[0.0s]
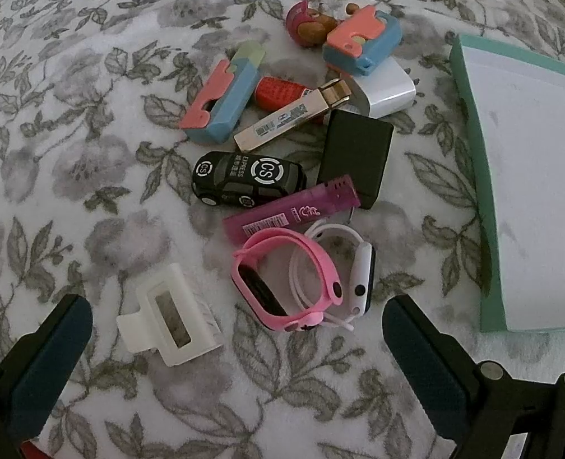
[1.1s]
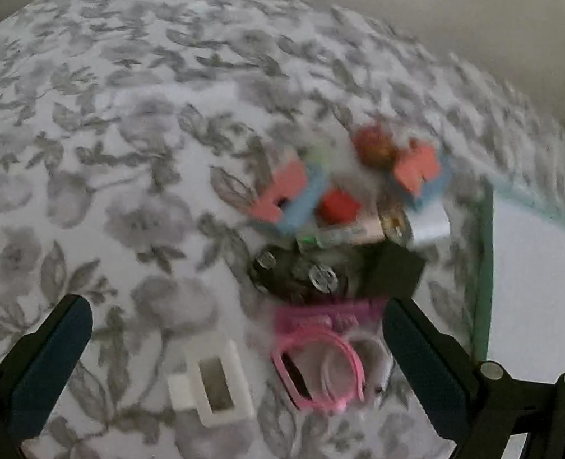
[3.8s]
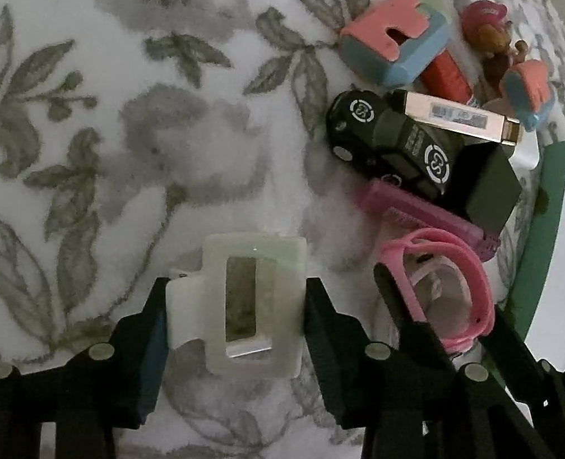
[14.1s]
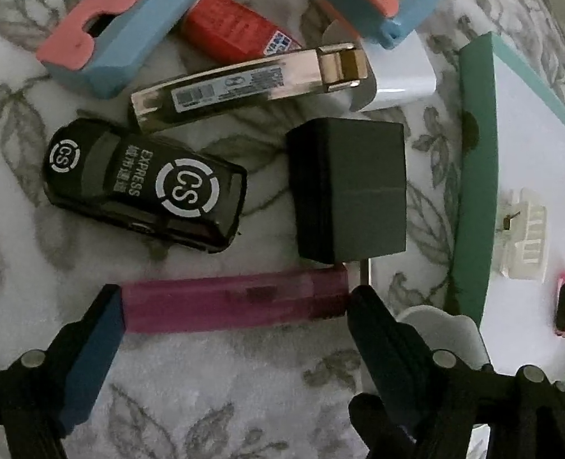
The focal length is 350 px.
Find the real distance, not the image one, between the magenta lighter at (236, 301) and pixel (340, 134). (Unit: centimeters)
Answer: 6.6 centimetres
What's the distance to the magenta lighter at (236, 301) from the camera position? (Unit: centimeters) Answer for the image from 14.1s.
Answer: 10.9 centimetres
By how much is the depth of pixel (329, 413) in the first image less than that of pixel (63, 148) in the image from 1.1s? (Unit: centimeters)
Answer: 10.8 centimetres
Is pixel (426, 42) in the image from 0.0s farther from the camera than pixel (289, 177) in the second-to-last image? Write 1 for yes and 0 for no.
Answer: 1
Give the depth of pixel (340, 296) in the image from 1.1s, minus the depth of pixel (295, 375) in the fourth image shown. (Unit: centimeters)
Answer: 9.7 centimetres
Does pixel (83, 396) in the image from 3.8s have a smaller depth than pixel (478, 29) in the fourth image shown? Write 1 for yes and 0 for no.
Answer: 1
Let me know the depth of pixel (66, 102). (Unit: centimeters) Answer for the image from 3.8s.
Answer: 11.1 centimetres
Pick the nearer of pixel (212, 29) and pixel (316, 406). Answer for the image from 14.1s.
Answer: pixel (212, 29)
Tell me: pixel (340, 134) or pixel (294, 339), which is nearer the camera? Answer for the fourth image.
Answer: pixel (340, 134)
